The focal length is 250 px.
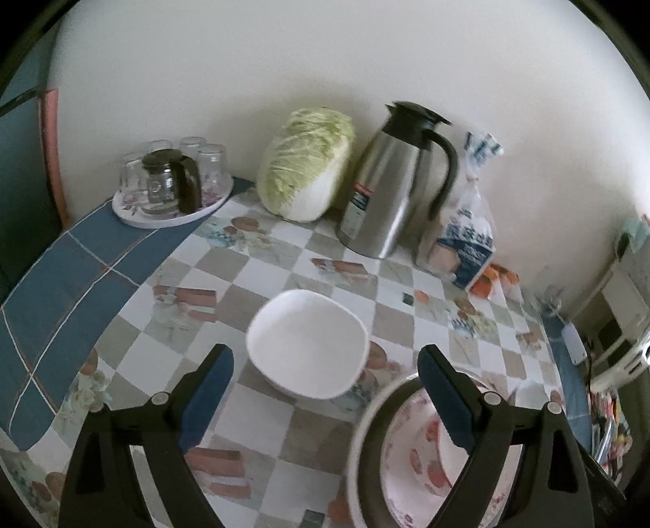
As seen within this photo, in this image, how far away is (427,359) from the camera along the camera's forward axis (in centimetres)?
10.1

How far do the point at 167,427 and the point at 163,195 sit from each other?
431 millimetres

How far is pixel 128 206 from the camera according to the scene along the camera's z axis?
1.205ft

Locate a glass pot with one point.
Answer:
[171, 183]

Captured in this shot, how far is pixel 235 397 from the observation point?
22.6cm

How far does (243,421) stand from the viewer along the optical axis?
0.210 metres

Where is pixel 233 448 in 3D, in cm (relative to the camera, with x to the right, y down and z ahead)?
(-8.7, 16.2, 18.7)

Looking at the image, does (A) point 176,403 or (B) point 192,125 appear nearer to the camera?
(A) point 176,403

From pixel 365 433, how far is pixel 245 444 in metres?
0.116

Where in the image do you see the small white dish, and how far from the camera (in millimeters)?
(307,345), 284 millimeters

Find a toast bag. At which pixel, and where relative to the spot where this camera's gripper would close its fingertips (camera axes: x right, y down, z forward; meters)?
(467,236), offset (0.253, -0.111, 0.251)

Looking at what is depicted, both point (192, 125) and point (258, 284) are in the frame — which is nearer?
point (258, 284)

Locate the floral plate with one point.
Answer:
(414, 459)

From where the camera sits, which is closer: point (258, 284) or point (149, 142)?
point (258, 284)

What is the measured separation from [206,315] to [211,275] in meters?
0.068

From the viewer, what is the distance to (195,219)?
396mm

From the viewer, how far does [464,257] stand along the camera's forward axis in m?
0.409

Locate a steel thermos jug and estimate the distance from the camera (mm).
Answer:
(394, 179), 360 mm

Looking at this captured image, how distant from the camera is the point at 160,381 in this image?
208 millimetres

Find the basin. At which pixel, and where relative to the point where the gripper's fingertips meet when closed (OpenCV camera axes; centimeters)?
(366, 447), offset (3.4, 10.0, 3.5)

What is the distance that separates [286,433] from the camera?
0.213 metres

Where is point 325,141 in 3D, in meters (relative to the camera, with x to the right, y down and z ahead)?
(0.002, -0.207, 0.333)

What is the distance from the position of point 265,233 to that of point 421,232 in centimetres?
34.0
